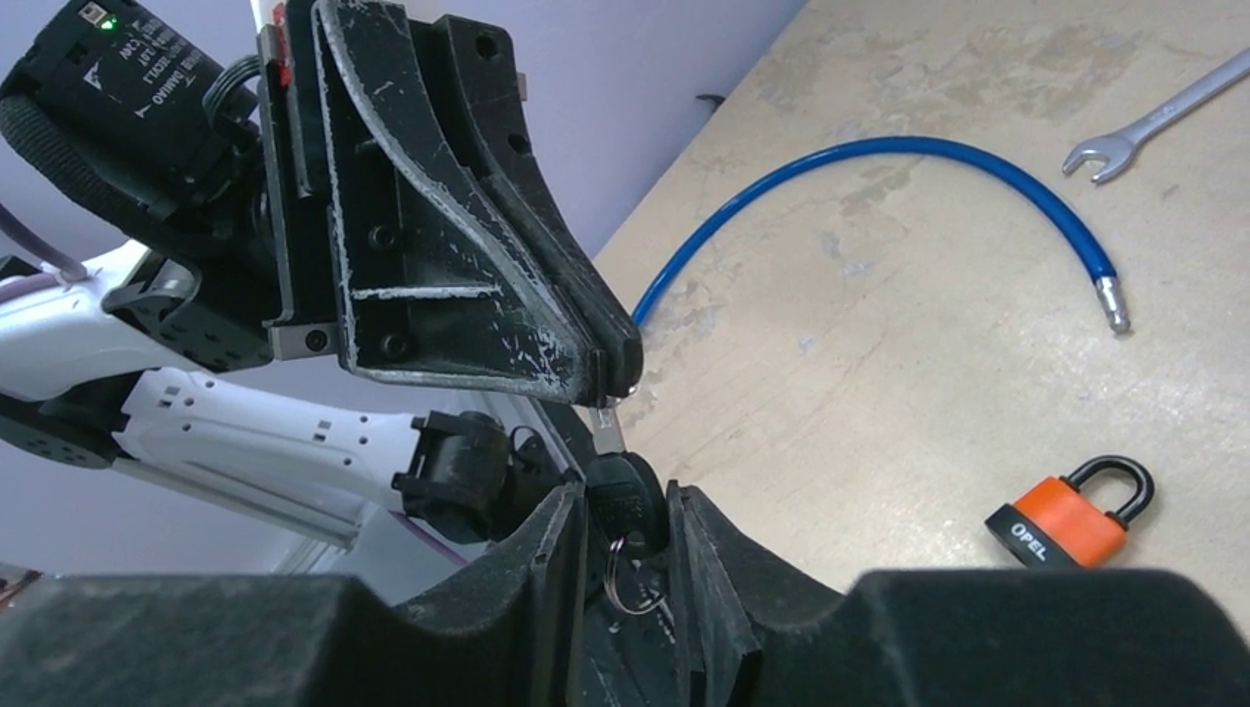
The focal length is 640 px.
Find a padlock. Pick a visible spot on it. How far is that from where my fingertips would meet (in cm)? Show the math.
Where the fingertips would meet: at (628, 475), depth ≈ 14.8 cm
Padlock: at (1056, 530), depth ≈ 30.4 cm
Ahead = object depth − fingertip depth = 30.4 − 14.8 = 15.6 cm
Right of the fingertips ≈ 20.3 cm
Down from the fingertips ≈ 5.5 cm
Straight-line distance = √(ahead² + right² + down²) = √(15.6² + 20.3² + 5.5²) = 26.2 cm
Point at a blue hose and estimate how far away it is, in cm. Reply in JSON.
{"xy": [879, 146], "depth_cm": 53.1}
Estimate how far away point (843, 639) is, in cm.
3.5
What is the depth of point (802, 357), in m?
0.483
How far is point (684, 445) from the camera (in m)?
0.518
